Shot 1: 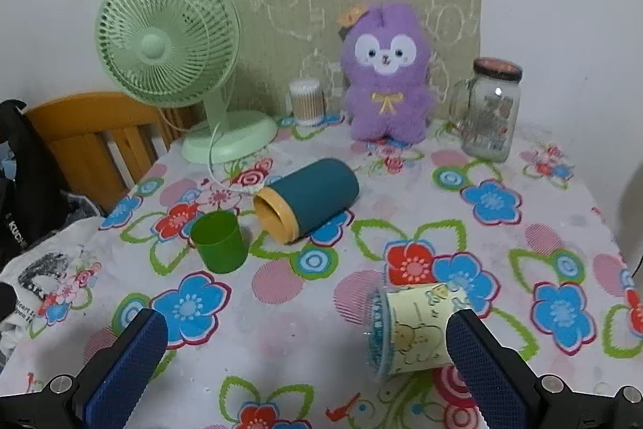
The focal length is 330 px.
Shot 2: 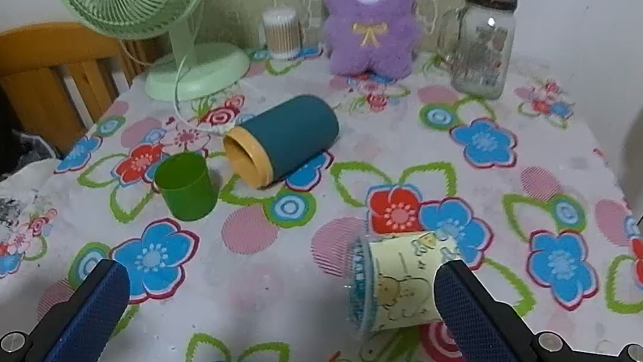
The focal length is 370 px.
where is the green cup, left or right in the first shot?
Left.

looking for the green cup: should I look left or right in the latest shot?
Left.

